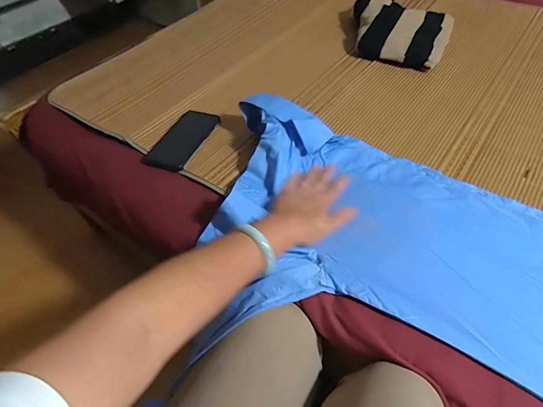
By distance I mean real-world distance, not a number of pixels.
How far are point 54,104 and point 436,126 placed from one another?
787 millimetres

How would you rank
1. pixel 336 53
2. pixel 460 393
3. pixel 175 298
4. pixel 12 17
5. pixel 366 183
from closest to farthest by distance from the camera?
pixel 175 298, pixel 460 393, pixel 366 183, pixel 336 53, pixel 12 17

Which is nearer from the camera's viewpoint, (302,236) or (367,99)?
(302,236)

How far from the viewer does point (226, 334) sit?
43.6 centimetres

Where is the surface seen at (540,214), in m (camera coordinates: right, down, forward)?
(0.407, 0.017, 0.506)

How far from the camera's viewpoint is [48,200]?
117.6cm

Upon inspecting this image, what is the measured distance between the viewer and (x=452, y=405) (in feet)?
1.232

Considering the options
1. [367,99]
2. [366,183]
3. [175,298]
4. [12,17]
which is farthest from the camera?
[12,17]

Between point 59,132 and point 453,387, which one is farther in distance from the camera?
point 59,132

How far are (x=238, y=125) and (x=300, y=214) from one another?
0.260m

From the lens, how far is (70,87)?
30.68 inches

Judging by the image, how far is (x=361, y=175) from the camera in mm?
584

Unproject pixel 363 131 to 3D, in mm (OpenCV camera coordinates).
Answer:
(178, -138, 660)

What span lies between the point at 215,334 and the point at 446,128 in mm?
546

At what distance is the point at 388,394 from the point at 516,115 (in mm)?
597

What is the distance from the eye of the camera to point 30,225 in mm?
1174

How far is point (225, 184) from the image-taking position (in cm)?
58.5

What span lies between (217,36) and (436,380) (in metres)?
0.880

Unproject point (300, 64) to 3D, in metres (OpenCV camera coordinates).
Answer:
(0.069, -0.323, 0.802)

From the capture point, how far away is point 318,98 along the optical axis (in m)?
0.724

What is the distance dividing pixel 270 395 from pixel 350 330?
12.3 centimetres

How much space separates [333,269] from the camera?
1.537 ft

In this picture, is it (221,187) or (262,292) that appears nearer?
(262,292)
